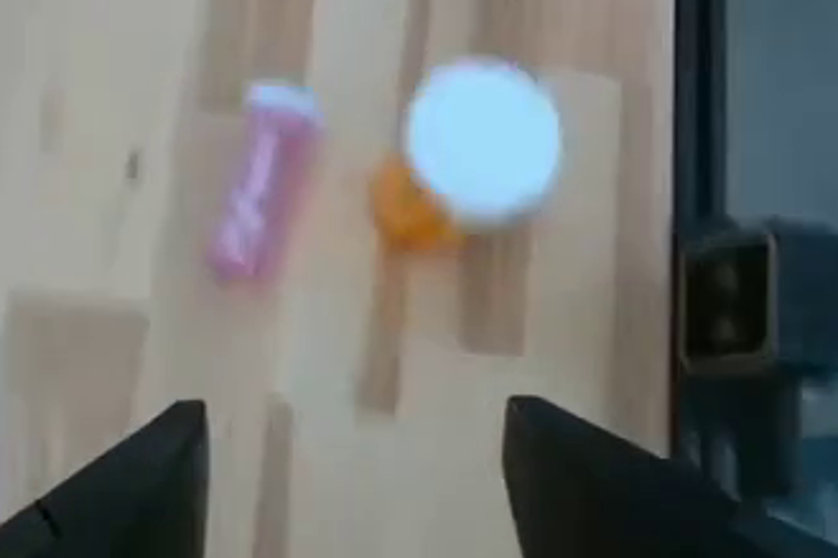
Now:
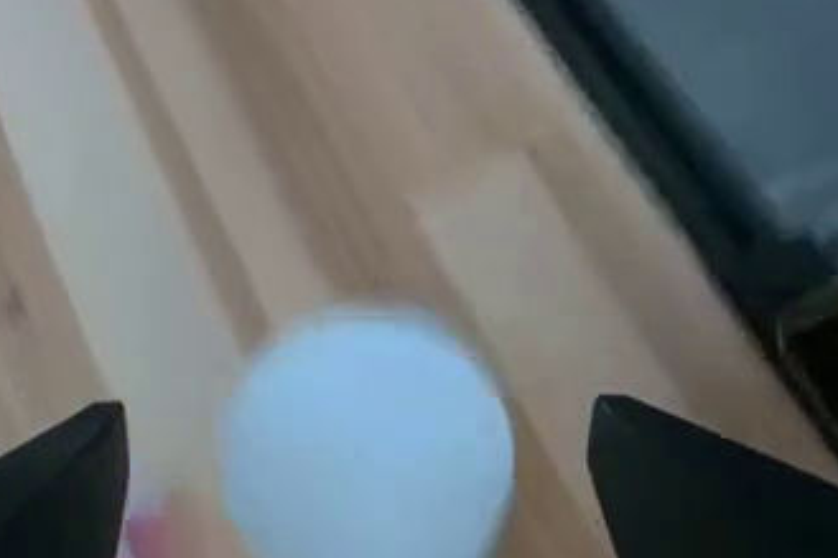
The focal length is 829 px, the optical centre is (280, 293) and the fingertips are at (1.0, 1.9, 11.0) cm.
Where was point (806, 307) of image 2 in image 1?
[708, 241]
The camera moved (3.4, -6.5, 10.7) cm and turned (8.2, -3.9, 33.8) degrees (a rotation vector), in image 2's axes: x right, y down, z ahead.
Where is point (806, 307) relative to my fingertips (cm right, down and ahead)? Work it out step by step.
Match in image 1: (708, 241)
Lens distortion: small
With the camera's turn undone = (708, 241) rotated by (-8.2, 3.9, -33.8) degrees = (699, 104)
Parallax in y = 104 − 307 = -203 px
Pixels from centre = 104 − 293 = -189 px
Depth = (focal length × move down − pixels from centre × move ahead) / parallax = (829 × (-6.5) − (-189) × 10.7) / (-203) = (-5388.5 − (-2022.3)) / (-203) = -3366.2 / (-203) = 16.6 cm
Right of the camera = (x − centre x) × depth / focal length = (806 − 280) × 16.6 / 829 = 10.5 cm
Down from the camera = (y − centre y) × depth / focal length = (307 − 293) × 16.6 / 829 = 0.3 cm
From the fingertips = (right, down, depth) − fingertips = (10.5, 0.3, 16.6) − (1.0, 1.9, 11.0) = (9.5, -1.6, 5.6) cm
If I closed now, would that point be between the fingertips? no
